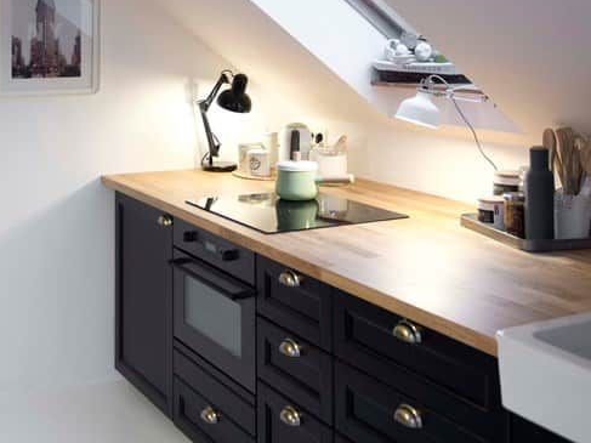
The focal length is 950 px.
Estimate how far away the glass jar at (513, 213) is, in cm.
256.6
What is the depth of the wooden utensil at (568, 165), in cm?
252.0
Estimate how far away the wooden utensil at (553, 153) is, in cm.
257.4
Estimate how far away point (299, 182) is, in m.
3.209
